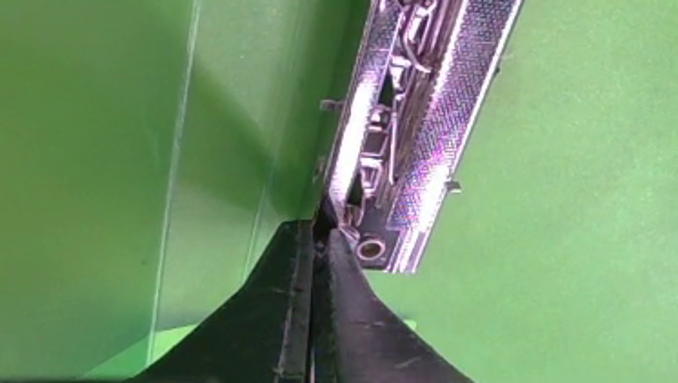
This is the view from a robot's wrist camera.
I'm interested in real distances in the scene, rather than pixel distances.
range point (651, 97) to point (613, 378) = 9.8 centimetres
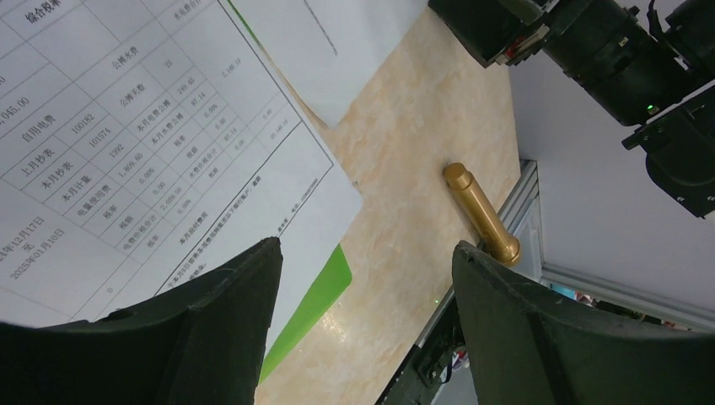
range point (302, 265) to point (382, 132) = 13.9 centimetres
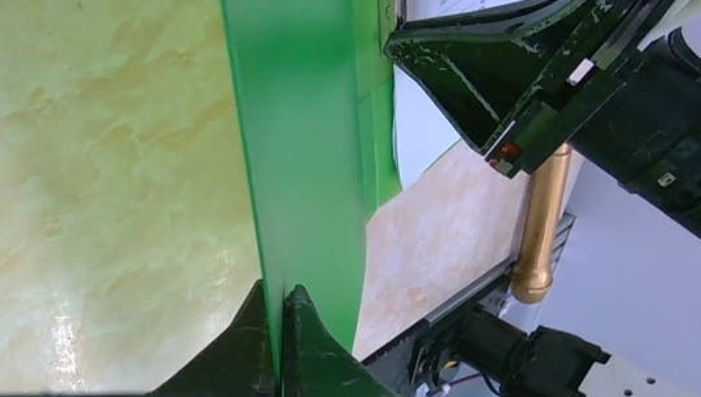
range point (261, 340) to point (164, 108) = 15.4 centimetres
